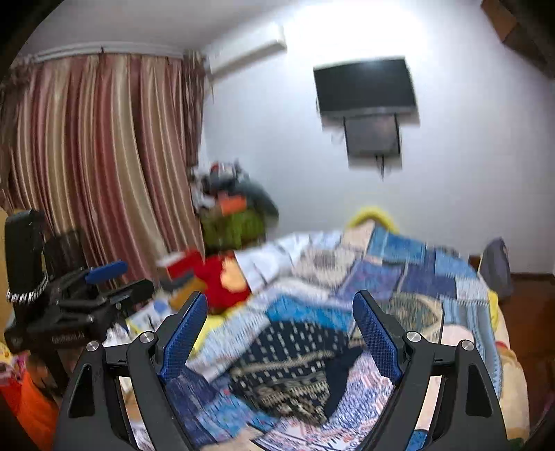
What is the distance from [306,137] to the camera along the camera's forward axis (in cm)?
160.4

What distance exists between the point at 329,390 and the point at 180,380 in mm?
369

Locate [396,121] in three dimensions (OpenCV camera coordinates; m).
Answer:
(0.787, -0.772, 1.155)

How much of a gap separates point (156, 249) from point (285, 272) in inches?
53.50

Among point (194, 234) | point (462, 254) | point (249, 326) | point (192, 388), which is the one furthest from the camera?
point (194, 234)

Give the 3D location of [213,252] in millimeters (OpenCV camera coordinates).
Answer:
(-647, 167, 1985)

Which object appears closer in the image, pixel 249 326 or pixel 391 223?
pixel 249 326

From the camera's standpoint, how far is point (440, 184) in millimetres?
1177

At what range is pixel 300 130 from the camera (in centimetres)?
160.6

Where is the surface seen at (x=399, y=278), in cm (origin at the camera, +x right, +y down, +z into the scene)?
(42.6, 15.6, 67.7)

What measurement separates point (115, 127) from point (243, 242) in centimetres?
159.6

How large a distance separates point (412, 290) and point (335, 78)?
149.1 centimetres

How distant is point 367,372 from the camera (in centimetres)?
36.4

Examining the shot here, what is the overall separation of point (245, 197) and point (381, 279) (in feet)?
4.538

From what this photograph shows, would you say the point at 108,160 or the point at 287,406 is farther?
the point at 108,160

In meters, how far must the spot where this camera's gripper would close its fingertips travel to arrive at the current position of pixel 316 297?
0.590

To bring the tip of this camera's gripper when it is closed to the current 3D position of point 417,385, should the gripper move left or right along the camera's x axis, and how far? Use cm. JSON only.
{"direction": "right", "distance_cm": 4.4}

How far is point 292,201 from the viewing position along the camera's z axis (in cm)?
187.3

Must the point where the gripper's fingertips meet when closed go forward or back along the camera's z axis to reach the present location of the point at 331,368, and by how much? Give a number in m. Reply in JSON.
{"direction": "forward", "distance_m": 0.266}

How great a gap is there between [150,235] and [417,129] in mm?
2246

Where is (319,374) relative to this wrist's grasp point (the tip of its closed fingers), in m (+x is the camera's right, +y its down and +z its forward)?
(0.081, 0.260, 0.250)

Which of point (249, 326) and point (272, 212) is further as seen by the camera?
point (272, 212)

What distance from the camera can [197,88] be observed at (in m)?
1.813

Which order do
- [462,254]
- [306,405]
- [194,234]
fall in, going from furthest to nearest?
[194,234], [462,254], [306,405]

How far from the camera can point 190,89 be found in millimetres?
1757

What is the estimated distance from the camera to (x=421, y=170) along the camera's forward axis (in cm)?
122.2

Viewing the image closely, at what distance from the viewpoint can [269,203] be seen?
191.0 centimetres
